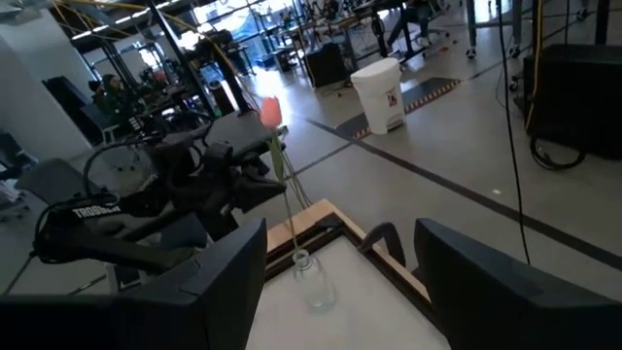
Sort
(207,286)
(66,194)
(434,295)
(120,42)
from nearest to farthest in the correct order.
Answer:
(207,286)
(434,295)
(66,194)
(120,42)

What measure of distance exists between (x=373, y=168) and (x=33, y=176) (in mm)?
2045

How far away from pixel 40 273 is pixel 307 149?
275.4 centimetres

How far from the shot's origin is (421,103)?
3.250 meters

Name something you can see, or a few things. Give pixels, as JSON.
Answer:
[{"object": "pink tulip", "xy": [270, 111]}]

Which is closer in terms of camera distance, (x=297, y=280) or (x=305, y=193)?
(x=297, y=280)

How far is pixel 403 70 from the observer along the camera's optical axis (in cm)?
425.1

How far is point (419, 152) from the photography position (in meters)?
2.520

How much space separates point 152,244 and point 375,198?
141.1 cm

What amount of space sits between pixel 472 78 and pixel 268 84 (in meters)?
3.204

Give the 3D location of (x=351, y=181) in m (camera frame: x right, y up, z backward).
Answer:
(0.296, -0.040, -2.485)

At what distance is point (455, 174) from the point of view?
7.022 feet

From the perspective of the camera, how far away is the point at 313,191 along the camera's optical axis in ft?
8.344

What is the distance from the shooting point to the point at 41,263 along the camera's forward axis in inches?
121.28

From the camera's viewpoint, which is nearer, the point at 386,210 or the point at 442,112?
the point at 386,210

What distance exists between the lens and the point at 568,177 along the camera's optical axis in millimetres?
1782

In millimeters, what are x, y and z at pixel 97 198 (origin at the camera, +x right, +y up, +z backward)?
(-392, -41, -572)

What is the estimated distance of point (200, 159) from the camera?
1.750 ft
